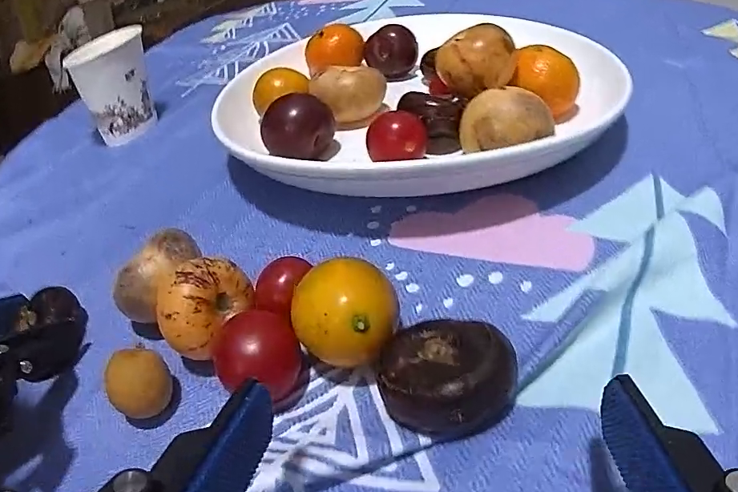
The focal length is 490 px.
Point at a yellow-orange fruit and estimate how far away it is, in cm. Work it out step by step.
Location: (344, 312)
Edge pixels: (307, 350), (382, 274)
Apparent size = √((382 - 307)² + (350 - 274)²) = 107 px
Physical size ≈ 3.5 cm
Distance = focal length · physical size / apparent size = 490 · 3.5 / 107 = 16.0 cm
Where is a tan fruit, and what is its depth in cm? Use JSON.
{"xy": [152, 271], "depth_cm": 17.4}
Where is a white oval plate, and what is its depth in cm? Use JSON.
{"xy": [565, 143], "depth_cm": 20.9}
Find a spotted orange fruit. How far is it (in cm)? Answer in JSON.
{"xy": [202, 307], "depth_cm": 15.9}
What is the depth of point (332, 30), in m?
0.332
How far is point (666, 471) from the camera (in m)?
0.077
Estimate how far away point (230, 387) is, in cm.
15.0
